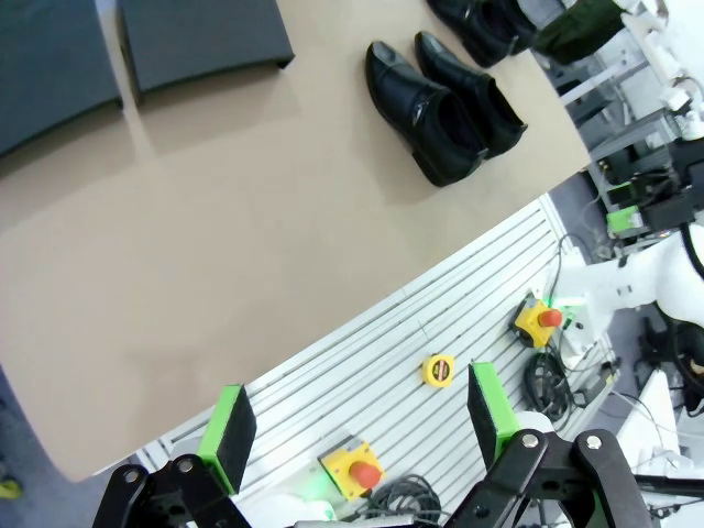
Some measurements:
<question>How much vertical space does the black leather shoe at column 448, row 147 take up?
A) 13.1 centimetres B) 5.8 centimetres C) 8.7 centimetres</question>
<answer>C)</answer>
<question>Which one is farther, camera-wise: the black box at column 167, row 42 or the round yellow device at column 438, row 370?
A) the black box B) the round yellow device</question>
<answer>B)</answer>
